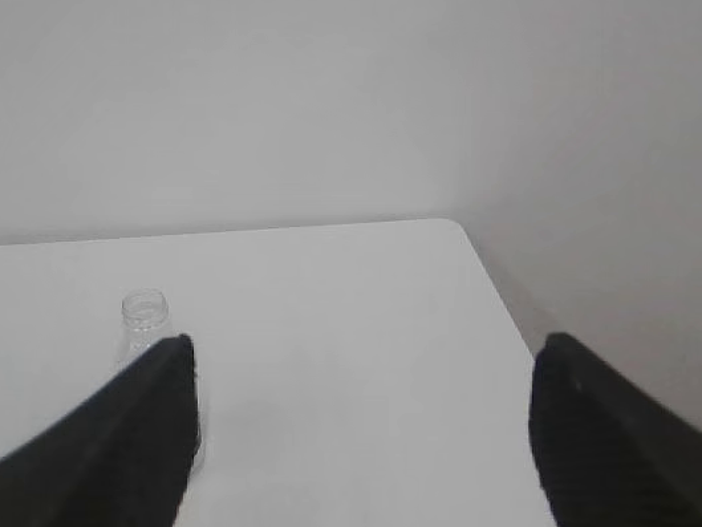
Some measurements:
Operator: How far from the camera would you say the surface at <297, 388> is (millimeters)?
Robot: 600 millimeters
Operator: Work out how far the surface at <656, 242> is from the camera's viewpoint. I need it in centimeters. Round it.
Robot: 93 centimeters
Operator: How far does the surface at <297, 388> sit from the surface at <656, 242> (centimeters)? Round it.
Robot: 60 centimeters
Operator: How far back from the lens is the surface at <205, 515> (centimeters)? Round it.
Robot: 50 centimeters
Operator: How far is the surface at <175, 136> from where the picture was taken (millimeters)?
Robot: 744 millimeters
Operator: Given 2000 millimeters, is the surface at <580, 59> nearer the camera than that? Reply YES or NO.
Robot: YES
